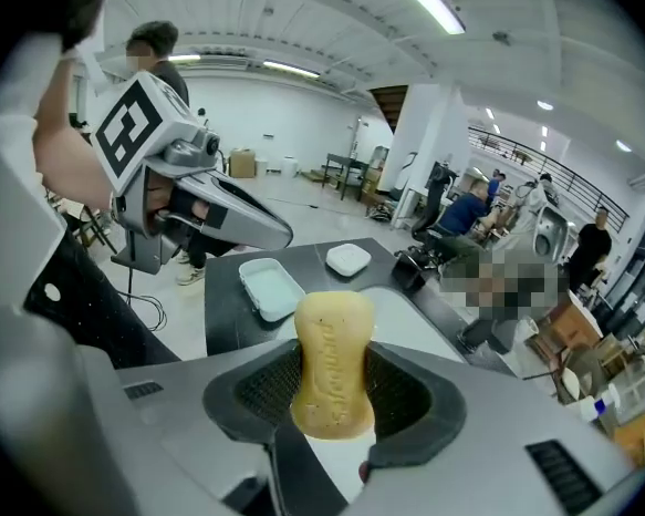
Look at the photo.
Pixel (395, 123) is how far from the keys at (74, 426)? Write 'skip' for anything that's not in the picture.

skip

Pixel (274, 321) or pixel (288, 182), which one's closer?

pixel (274, 321)

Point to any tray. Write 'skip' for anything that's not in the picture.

(271, 287)

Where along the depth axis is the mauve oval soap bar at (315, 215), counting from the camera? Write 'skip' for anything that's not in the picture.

skip

